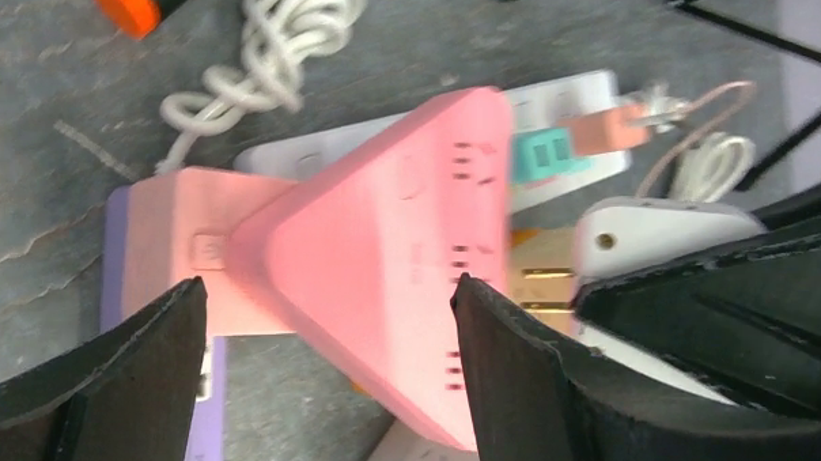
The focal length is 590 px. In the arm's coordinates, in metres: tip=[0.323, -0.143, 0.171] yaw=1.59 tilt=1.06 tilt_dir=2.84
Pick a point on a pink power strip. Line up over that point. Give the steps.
Pink power strip: at (332, 256)
Going straight down, the gripper lands at: (261, 287)
Gap right in the picture ≈ 0.024 m
Gap up in the picture ≈ 0.010 m
Picture right, in the arm's axes = (cos(yaw), sin(yaw)) = (cos(1.59), sin(1.59)) = (-0.019, 1.000)
Picture up, in the arm's axes = (-sin(yaw), cos(yaw)) = (-1.000, -0.019)
Move = gap right × picture right + gap up × picture up = 0.024 × (-0.019, 1.000) + 0.010 × (-1.000, -0.019) = (-0.010, 0.024) m
Target = tip + move = (0.323, -0.143) + (-0.010, 0.024) = (0.313, -0.119) m
Distance to move = √((-0.010)² + 0.024²) = 0.026 m
Lined up before moving (within 0.02 m)? 0.026 ≥ 0.02, so no
